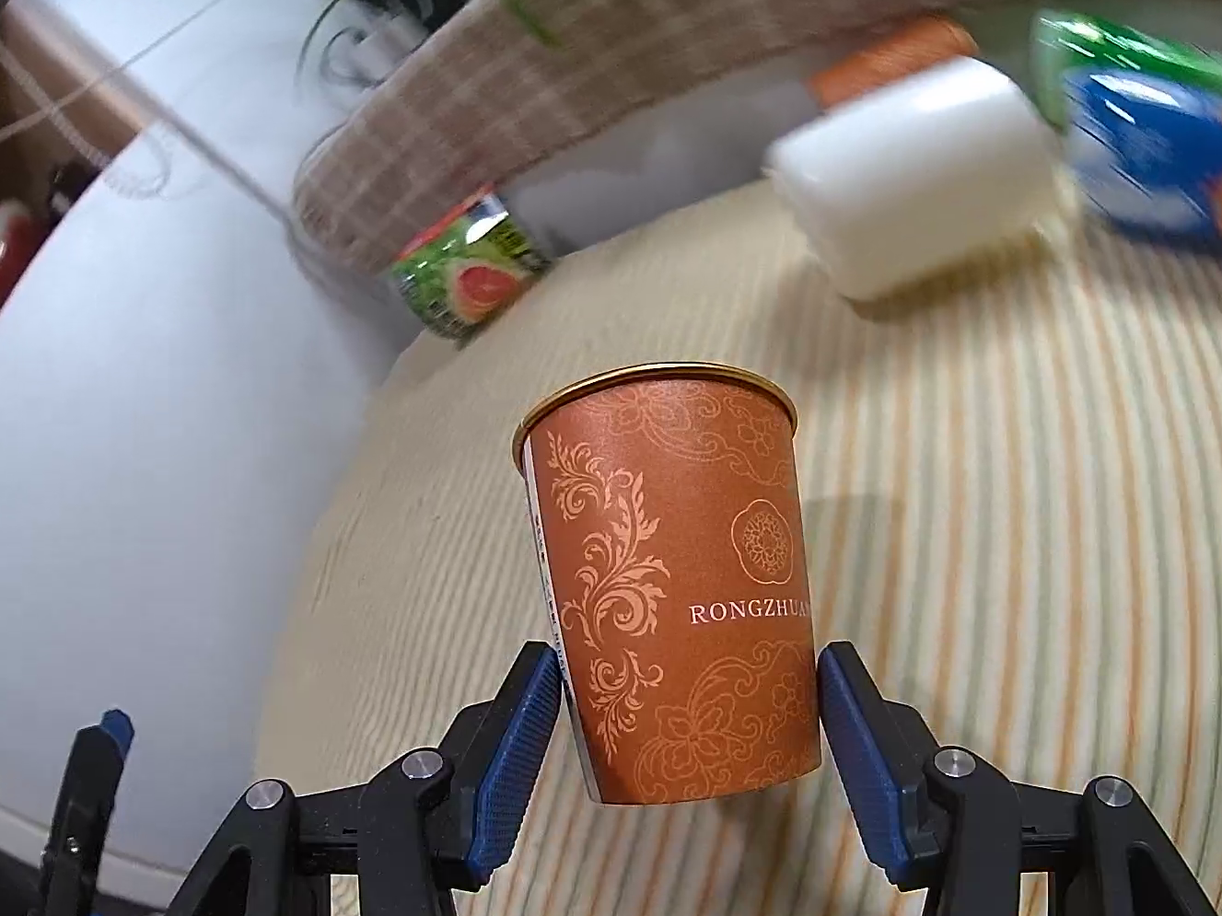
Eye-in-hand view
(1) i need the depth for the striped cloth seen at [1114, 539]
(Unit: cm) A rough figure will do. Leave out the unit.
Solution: 12
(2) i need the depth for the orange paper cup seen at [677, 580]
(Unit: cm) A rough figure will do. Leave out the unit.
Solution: 10
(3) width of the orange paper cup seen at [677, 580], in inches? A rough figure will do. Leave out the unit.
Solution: 2
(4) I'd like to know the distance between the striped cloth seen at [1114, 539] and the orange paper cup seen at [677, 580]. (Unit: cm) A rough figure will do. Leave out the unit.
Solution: 12
